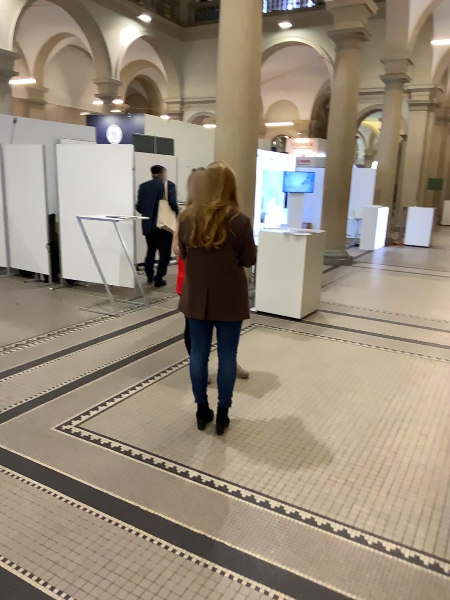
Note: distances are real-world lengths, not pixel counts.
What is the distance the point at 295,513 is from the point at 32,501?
128cm

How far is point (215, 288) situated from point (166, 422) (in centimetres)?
98

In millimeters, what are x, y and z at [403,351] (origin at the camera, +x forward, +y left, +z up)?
(4809, -1707, -514)

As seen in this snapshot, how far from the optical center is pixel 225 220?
2.84 metres

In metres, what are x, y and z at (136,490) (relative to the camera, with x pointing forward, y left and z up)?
(2.55, 0.46, -0.98)

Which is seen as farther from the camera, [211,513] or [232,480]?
[232,480]

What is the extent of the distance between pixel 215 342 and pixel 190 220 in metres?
0.76

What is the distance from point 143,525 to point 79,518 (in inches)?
12.0

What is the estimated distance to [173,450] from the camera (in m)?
2.92

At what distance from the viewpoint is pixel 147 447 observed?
9.62 feet

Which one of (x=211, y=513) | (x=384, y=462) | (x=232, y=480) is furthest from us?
(x=384, y=462)

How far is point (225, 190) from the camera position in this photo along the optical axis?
2.87 m

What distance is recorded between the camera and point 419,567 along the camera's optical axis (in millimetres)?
2107

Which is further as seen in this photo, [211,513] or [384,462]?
[384,462]

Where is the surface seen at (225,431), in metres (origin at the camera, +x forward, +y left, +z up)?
(3.14, 0.01, -0.84)

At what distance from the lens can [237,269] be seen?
2.92 m

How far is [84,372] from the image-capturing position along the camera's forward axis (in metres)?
4.01

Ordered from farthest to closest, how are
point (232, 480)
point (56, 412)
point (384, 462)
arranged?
point (56, 412)
point (384, 462)
point (232, 480)

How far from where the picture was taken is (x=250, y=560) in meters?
2.10

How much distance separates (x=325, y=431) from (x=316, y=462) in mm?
382

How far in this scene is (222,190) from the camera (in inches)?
113

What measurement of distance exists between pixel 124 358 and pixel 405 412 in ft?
7.58
